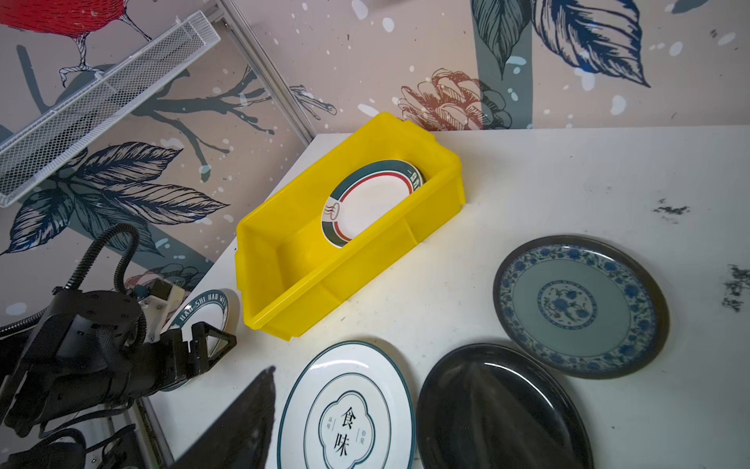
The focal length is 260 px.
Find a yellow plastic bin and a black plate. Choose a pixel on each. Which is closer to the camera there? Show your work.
Yellow plastic bin: at (287, 253), depth ≈ 55.3 cm
Black plate: at (496, 411), depth ≈ 7.5 cm
Compare the depths: 7.5 < 55.3
Closer to the camera: black plate
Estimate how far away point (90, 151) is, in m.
0.513
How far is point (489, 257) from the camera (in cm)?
36.8
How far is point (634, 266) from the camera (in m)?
0.279
